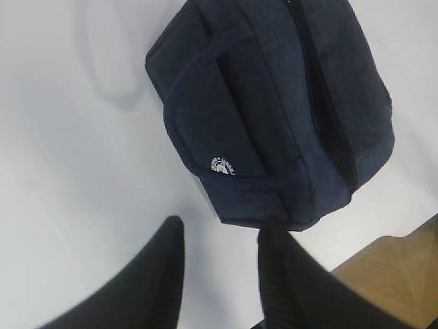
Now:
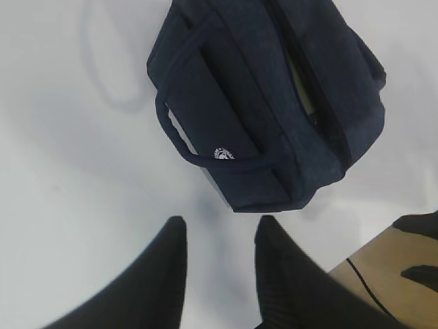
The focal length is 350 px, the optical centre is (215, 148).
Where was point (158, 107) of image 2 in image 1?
[166, 112]
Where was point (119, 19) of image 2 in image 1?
[120, 4]
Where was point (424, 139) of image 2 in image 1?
[404, 162]
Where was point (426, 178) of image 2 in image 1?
[402, 201]
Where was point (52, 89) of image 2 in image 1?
[38, 72]
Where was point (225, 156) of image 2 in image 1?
[223, 168]
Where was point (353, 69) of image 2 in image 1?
[370, 94]
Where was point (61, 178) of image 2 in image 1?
[39, 172]
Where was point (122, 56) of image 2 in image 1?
[119, 45]
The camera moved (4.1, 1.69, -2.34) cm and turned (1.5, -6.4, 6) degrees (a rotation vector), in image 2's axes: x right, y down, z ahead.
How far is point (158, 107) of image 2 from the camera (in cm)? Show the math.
In image 1: (166, 112)
Lens distortion: small
With the camera's turn undone = (166, 112) rotated by (-1.5, 6.4, -6) degrees = (202, 125)
Parallax in x = 202 - 158 = 44 px
Pixels from centre = 202 - 215 = -13 px
Depth = (focal length * move right - pixels from centre * move ahead) / parallax = (350 * 4.1 - (-13) * (-2.34)) / 44 = (1435 - 30.42) / 44 = 1404.58 / 44 = 31.9 cm
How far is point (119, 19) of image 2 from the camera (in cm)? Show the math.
In image 1: (120, 4)
Lens distortion: small
With the camera's turn undone = (120, 4) rotated by (-1.5, 6.4, -6) degrees = (148, 26)
Parallax in x = 148 - 119 = 29 px
Pixels from centre = 148 - 215 = -67 px
Depth = (focal length * move right - pixels from centre * move ahead) / parallax = (350 * 4.1 - (-67) * (-2.34)) / 29 = (1435 - 156.78) / 29 = 1278.22 / 29 = 44.1 cm
